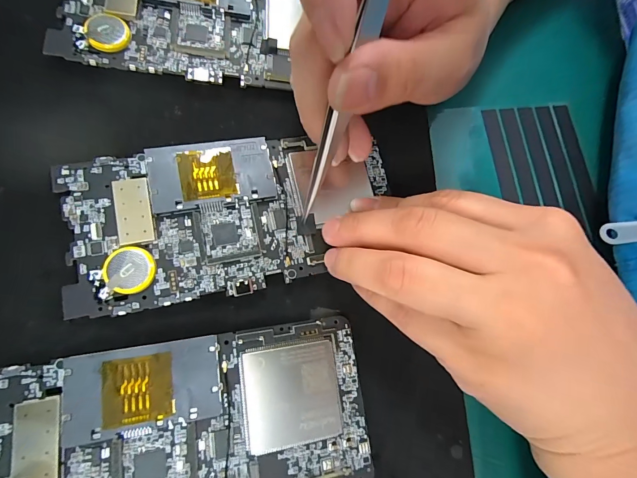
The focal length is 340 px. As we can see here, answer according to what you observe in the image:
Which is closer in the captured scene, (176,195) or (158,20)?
(176,195)

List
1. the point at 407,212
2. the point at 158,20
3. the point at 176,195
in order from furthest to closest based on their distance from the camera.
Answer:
the point at 158,20
the point at 176,195
the point at 407,212

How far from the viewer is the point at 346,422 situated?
0.498ft

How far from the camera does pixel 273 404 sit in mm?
145

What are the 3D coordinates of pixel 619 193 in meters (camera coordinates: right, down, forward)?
(0.161, -0.024, 0.180)

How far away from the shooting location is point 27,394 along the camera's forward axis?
12.8 cm

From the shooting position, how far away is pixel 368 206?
6.57 inches

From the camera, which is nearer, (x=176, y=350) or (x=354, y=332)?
(x=176, y=350)

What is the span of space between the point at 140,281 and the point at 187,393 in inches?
1.98

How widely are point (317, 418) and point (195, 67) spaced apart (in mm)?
183

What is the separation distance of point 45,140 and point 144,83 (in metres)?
0.053

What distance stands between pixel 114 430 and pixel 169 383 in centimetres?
2.4

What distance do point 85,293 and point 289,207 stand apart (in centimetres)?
9.6

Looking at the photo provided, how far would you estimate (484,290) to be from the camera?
0.111 m

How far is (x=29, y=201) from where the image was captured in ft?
0.488

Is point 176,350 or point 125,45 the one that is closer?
point 176,350

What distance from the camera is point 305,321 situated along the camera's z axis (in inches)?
6.32

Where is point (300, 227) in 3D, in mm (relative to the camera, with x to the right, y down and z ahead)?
(-9, -6, 169)

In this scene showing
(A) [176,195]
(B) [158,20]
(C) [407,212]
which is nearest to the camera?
(C) [407,212]

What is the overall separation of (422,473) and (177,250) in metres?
0.152

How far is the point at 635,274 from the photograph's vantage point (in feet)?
0.553

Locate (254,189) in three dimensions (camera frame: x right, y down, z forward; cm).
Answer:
(-3.1, -2.4, 16.4)

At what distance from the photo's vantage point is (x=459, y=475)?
0.507 ft
